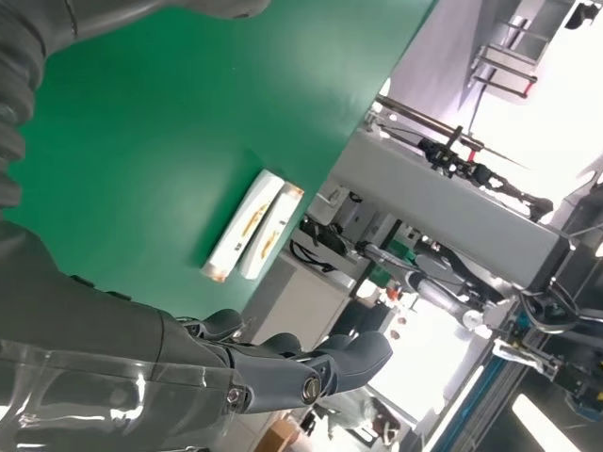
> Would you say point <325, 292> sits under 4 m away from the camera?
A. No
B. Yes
B
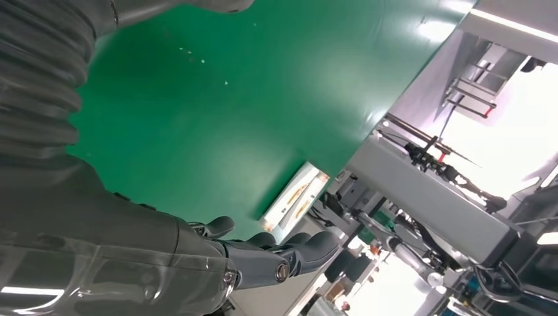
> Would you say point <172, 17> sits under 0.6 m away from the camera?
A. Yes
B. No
A
